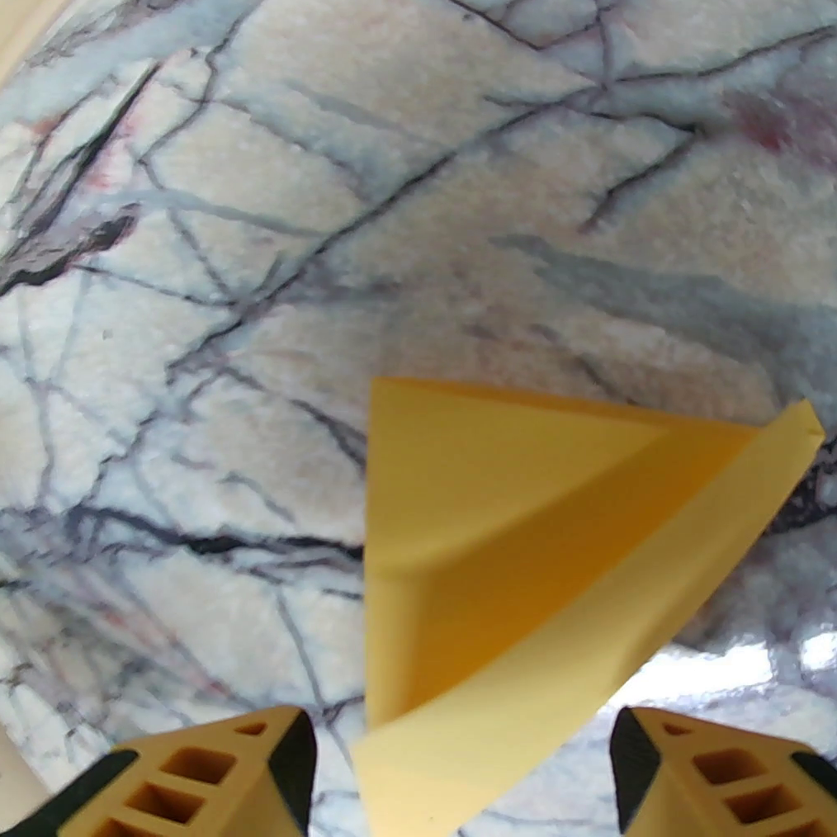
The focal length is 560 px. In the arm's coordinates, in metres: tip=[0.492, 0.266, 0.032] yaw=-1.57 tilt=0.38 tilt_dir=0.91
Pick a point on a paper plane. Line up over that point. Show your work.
Paper plane: at (527, 569)
Spot straight below the gripper: (509, 634)
Gap right in the image: about 0.003 m
Gap up in the image: about 0.015 m
Image right, in the arm's axes = (cos(yaw), sin(yaw)) = (cos(-1.57), sin(-1.57)) = (0.001, -1.000)
Image up, in the arm's axes = (-sin(yaw), cos(yaw)) = (1.000, 0.001)
Move = gap right * image right + gap up * image up = 0.003 * (0.001, -1.000) + 0.015 * (1.000, 0.001) = (0.015, -0.003) m
Target = tip + move = (0.492, 0.266) + (0.015, -0.003) = (0.507, 0.263) m
Length of the move = sqrt(0.015^2 + (-0.003)^2) = 0.015 m
Lined up already (within 0.02 m)? 0.015 < 0.02, so yes
